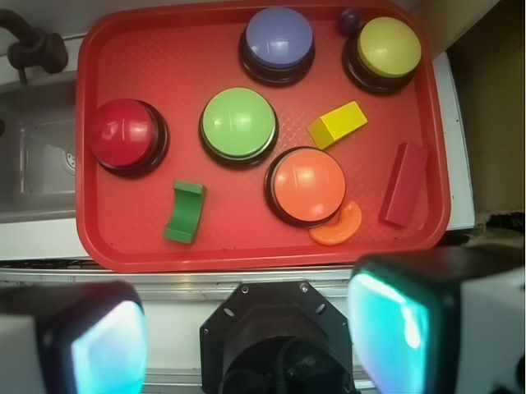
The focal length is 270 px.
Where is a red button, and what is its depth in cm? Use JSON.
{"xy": [127, 135], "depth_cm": 26.7}
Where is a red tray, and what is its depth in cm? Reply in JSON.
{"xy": [164, 49], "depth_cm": 30.8}
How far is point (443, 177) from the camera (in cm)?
29.6
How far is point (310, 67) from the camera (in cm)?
30.6
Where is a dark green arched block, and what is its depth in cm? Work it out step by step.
Position in the image: (186, 212)
Edges: (178, 242), (191, 183)
Apparent size = sqrt((191 - 178)^2 + (242 - 183)^2) = 60 px
Actual size ≈ 6.0 cm
Distance = focal length * actual size / apparent size = 270 * 6.0 / 60 = 27.0 cm
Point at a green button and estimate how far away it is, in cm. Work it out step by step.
Position in the image: (239, 125)
Edges: (200, 125), (276, 125)
Apparent size = 276 - 200 = 76 px
Actual size ≈ 7.7 cm
Distance = focal length * actual size / apparent size = 270 * 7.7 / 76 = 27.4 cm
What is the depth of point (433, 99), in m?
0.302
